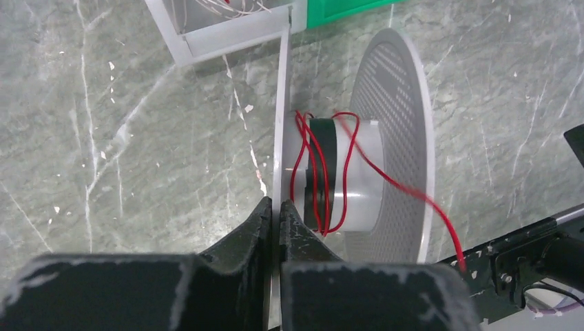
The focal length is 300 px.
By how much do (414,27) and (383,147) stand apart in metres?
0.230

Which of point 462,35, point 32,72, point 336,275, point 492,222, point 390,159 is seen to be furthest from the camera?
point 492,222

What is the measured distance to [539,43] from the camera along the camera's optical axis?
0.368m

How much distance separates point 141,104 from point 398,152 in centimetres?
23.9

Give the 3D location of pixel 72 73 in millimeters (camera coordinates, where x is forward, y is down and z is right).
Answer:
(262, -83, -194)

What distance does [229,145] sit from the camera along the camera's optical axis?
304mm

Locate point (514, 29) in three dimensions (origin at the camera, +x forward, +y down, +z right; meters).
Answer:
(0.356, -0.166, 0.271)

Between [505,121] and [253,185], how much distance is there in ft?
1.082

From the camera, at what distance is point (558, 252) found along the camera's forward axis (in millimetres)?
401

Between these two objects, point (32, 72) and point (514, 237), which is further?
point (514, 237)

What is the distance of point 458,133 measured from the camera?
1.195 feet

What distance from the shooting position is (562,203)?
16.80 inches

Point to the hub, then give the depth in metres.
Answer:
(365, 176), 0.168 metres

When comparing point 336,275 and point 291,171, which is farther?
point 291,171

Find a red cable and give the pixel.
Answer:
[320, 172]

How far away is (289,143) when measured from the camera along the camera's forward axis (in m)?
0.168

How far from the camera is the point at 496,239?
412 millimetres

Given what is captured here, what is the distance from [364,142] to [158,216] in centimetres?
22.9

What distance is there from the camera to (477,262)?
40.7 cm
